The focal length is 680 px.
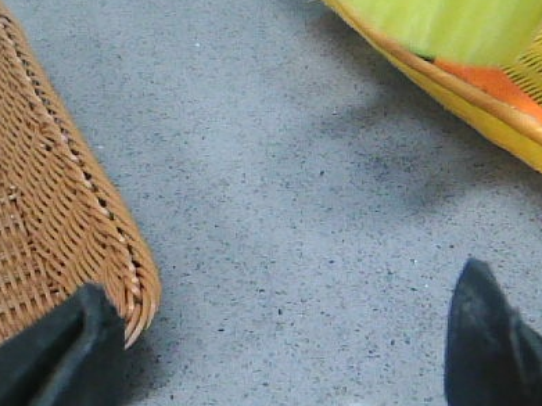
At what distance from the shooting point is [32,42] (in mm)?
573

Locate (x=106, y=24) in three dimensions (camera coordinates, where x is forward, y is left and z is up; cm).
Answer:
(59.8, 14.4, 15.6)

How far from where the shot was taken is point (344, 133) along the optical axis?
1.581ft

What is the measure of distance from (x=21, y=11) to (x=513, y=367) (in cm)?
60.9

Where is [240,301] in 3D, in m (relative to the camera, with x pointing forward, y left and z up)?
(0.376, 0.017, -0.054)

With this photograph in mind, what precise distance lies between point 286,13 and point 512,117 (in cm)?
28.4

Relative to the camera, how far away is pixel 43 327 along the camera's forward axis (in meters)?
0.095

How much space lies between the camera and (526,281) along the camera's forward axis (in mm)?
382

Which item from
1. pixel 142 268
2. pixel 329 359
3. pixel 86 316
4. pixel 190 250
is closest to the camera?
pixel 86 316

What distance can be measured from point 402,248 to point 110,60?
0.296 meters

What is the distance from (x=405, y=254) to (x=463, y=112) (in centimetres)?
10.8

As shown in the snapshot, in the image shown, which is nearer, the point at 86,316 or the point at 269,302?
the point at 86,316

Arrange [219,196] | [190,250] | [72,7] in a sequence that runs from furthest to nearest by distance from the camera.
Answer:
[72,7]
[219,196]
[190,250]

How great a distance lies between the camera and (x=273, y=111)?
1.654 feet

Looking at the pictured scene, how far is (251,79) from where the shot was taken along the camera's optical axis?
535 millimetres

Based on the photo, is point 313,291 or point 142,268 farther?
point 313,291

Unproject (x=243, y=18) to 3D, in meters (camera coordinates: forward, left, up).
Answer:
(0.604, 0.025, 0.164)

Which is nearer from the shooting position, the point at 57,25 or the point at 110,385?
the point at 110,385

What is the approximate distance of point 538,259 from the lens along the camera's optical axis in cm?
39.3

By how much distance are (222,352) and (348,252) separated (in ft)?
0.320

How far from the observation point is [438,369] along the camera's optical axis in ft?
1.125

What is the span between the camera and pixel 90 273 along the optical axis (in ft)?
1.105

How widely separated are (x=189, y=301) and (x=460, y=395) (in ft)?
0.922
